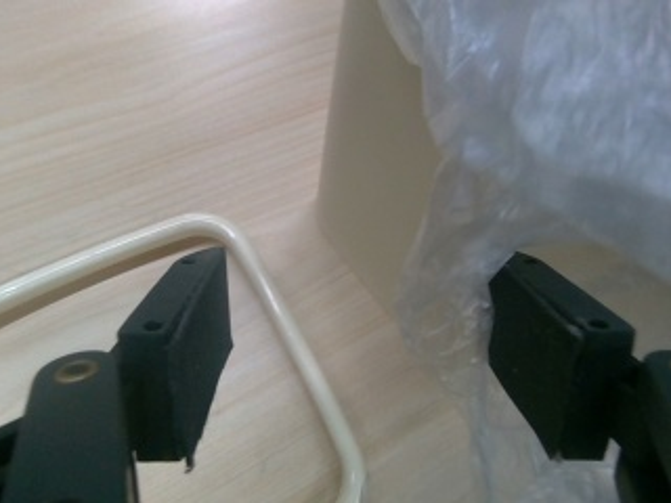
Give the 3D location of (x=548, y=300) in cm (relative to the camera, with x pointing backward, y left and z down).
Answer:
(-7.8, -3.5, 0.8)

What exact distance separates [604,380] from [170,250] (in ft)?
0.651

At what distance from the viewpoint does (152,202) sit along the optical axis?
0.233m

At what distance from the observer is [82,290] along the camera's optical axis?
209 millimetres

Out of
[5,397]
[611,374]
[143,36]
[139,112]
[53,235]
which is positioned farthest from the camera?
[143,36]

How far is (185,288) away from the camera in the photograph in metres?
0.081

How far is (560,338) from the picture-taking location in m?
0.072

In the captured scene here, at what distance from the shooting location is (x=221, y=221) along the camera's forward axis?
0.227 m

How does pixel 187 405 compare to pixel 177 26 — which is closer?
pixel 187 405

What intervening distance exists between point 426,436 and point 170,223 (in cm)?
15.9

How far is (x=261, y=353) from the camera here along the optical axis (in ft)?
0.696

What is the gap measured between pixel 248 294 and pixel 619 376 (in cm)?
17.5

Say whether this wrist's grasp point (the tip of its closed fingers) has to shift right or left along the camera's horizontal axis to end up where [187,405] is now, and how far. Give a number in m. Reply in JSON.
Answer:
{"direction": "left", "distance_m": 0.028}

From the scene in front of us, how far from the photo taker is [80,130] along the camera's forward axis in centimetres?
24.1

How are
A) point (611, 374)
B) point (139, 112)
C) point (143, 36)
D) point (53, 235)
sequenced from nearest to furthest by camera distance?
point (611, 374) < point (53, 235) < point (139, 112) < point (143, 36)

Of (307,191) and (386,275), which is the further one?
(307,191)

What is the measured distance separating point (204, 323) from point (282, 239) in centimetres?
15.5

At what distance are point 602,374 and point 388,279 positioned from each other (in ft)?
0.463

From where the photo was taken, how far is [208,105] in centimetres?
26.1

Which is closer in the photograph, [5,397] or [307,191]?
[5,397]

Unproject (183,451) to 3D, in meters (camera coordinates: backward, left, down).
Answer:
(-0.073, 0.025, 0.033)

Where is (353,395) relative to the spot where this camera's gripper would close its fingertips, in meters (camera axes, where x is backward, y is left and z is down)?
(-0.099, -0.005, 0.059)

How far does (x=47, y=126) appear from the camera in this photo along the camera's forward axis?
0.781 ft

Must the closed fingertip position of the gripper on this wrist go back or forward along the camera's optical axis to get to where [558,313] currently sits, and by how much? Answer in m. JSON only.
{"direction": "back", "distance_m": 0.039}

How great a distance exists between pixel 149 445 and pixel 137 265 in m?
0.164

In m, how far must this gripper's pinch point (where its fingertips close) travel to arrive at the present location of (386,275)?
0.096

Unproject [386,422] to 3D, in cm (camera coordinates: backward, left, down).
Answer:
(-21.0, -2.3, 7.8)
